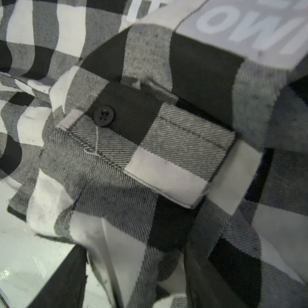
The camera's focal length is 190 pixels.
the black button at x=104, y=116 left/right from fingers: left by 15 mm
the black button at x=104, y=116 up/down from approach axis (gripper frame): up by 54 mm
